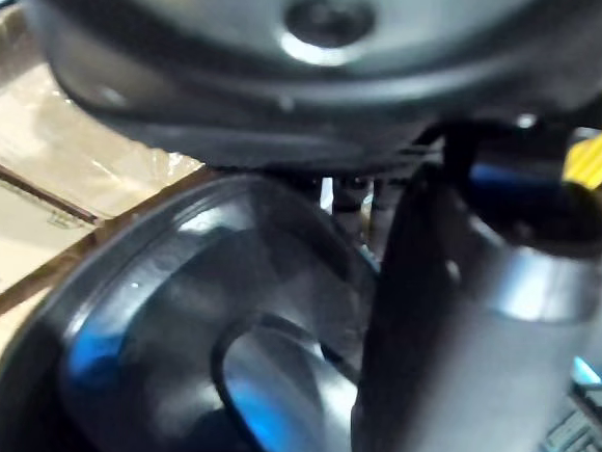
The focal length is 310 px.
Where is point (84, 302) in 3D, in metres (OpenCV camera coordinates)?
(-0.053, 0.019, 0.080)

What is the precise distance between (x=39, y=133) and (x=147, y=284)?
0.231m

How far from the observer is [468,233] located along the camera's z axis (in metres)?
0.043

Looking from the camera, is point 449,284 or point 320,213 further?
point 320,213

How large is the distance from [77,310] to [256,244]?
0.150 feet

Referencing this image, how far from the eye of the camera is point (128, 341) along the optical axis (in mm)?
89

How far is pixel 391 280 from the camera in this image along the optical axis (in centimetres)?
6.3

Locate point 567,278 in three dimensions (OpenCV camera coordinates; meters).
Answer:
(0.035, 0.007, 0.038)

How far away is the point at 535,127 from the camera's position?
0.048m

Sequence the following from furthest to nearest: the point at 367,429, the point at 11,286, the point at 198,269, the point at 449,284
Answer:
the point at 11,286 > the point at 198,269 > the point at 367,429 > the point at 449,284

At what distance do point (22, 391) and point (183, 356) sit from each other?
35 mm

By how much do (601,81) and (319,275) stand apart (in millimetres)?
70

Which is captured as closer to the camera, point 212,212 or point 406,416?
point 406,416

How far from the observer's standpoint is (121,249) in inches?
3.13

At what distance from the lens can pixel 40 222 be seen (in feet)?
0.989

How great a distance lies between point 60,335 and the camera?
0.079 metres

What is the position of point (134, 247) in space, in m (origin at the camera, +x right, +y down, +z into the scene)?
(-0.041, 0.006, 0.081)

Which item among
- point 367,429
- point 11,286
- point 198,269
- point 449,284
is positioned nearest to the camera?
point 449,284

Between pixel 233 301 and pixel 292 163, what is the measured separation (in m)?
0.046

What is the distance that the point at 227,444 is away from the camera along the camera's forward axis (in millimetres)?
99

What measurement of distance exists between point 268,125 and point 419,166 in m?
0.029

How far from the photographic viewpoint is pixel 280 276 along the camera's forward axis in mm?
91

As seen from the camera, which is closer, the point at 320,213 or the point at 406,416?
the point at 406,416
